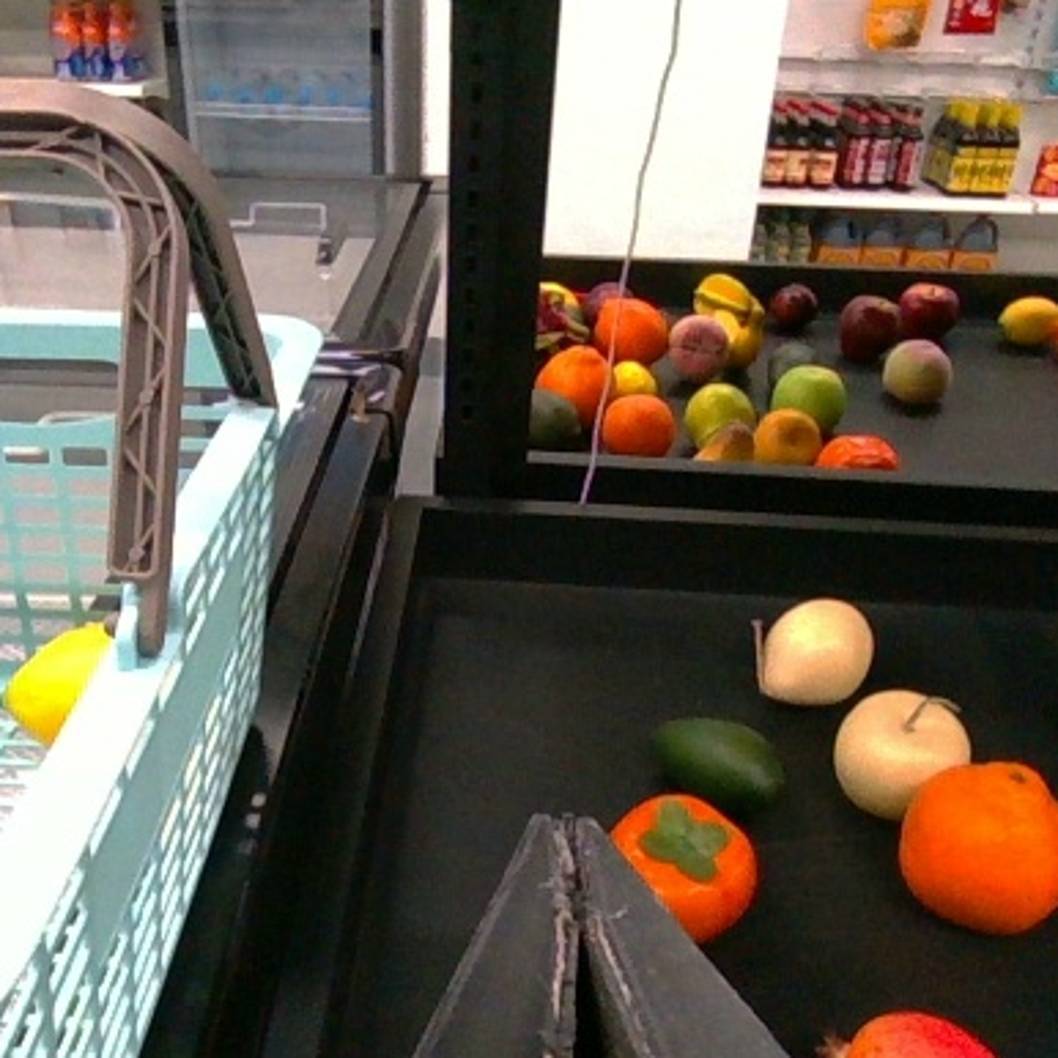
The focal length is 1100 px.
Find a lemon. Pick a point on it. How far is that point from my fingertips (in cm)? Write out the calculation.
Where the fingertips would meet: pixel (553, 854), depth ≈ 10.2 cm
Lemon: pixel (42, 692), depth ≈ 46.5 cm
Forward = object depth − fingertip depth = 46.5 − 10.2 = 36.3 cm
Right of the fingertips ≈ -18.6 cm
Down from the fingertips ≈ 0.8 cm
Total distance = √(forward² + right² + down²) = √(36.3² + (-18.6)² + 0.8²) = 40.8 cm
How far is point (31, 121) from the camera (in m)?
0.255
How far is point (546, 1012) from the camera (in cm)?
7.3
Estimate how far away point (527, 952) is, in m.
0.078
